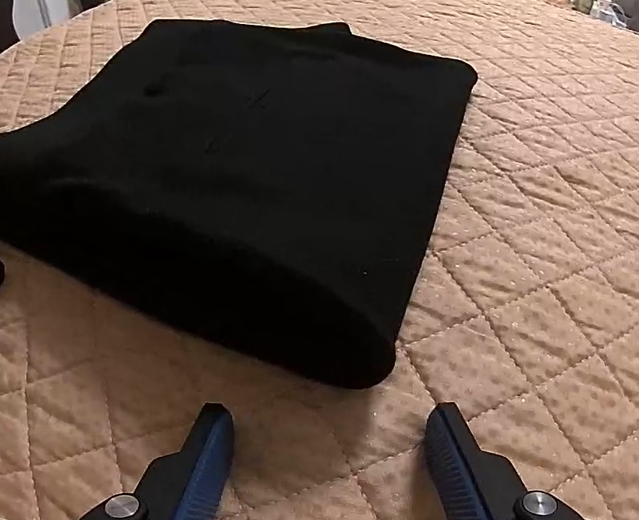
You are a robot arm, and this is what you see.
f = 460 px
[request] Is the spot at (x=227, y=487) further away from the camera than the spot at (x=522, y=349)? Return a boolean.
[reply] False
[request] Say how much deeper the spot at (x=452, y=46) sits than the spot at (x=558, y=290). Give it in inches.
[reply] 6.2
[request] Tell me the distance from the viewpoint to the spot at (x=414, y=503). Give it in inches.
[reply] 4.1
